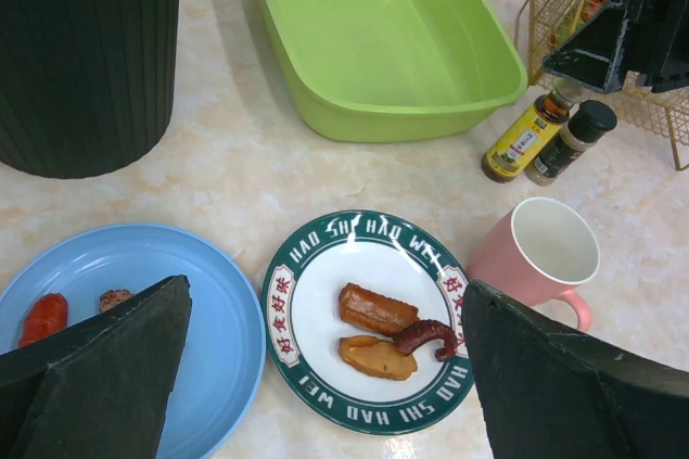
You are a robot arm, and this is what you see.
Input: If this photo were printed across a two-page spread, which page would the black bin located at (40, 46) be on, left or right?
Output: left
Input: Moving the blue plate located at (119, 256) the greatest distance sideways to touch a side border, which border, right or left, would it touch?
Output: right
